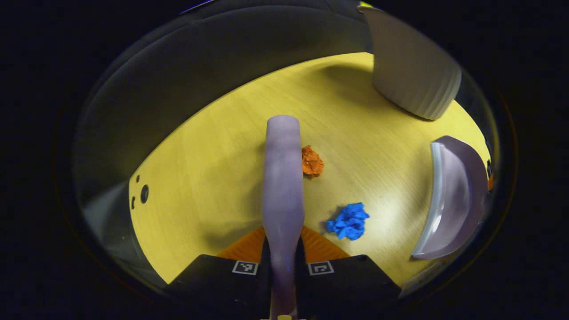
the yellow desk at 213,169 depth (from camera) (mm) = 193
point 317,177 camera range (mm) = 161
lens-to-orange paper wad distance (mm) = 153
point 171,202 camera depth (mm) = 184
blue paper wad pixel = 349,221
